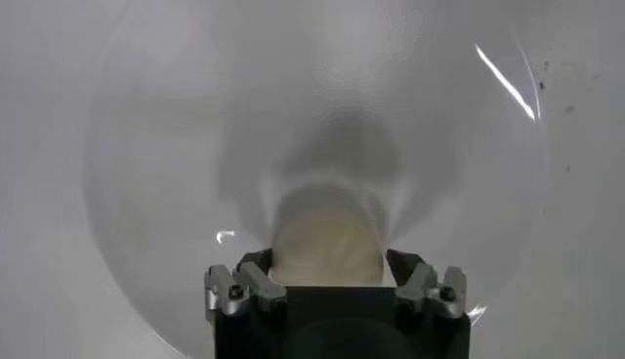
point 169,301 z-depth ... 22.6cm.
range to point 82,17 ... 21.7cm.
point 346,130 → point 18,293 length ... 26.1cm.
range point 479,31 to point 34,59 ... 31.0cm.
